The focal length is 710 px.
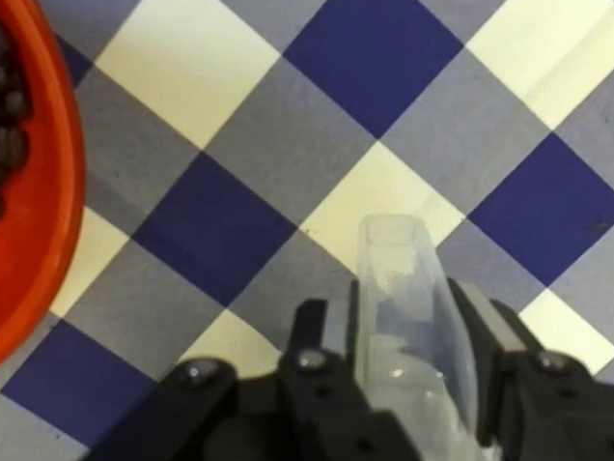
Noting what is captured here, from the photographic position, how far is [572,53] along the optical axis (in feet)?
0.817

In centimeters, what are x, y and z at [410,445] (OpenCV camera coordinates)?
(1.4, 3.0, 9.9)

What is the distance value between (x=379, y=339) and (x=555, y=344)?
15.1 cm

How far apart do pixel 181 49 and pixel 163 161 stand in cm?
3.9

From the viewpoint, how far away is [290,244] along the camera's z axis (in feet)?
0.855

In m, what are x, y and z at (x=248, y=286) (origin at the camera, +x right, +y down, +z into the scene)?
(-0.022, 0.021, 0.265)

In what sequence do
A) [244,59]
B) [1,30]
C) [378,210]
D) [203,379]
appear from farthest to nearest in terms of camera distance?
[378,210]
[244,59]
[1,30]
[203,379]

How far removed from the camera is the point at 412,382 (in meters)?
0.157

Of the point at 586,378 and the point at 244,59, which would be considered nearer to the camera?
the point at 586,378

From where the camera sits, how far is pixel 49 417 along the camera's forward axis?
27.4 centimetres

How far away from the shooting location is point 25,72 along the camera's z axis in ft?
0.719

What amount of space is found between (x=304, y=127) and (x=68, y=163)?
0.289 feet

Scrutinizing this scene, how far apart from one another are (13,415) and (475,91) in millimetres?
213

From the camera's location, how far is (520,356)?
135mm

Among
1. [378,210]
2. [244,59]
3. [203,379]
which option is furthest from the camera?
[378,210]

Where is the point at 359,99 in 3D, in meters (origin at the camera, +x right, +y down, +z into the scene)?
(0.018, -0.045, 0.245)

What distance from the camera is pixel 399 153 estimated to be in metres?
0.254

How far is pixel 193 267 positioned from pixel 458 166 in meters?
0.103

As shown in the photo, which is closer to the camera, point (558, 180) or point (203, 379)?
point (203, 379)

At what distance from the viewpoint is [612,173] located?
266 millimetres

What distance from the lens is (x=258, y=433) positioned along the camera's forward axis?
0.117 metres

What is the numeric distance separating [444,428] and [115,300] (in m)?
0.149
